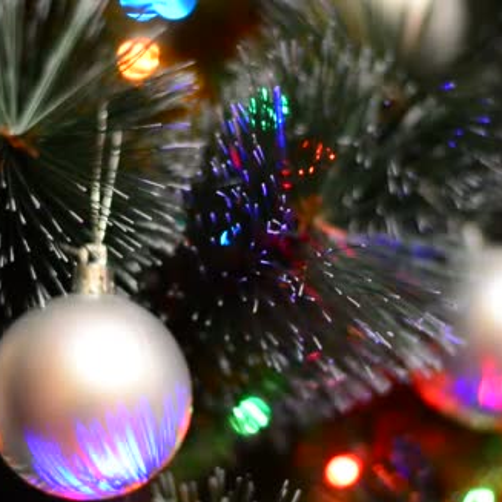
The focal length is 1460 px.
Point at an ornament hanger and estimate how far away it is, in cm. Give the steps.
Position in the image: (99, 214)
Opposite edges: (91, 293), (106, 105)
Apparent size = sqrt((106 - 91)**2 + (293 - 105)**2) = 189 px
True size ~ 5.6 cm
Distance from the camera = focal length * true size / apparent size = 1460 * 5.6 / 189 = 43.3 cm
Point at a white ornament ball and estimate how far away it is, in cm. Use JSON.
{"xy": [88, 396], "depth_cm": 41.2}
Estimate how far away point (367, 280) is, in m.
0.46
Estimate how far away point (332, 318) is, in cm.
46.5
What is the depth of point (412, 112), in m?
0.51
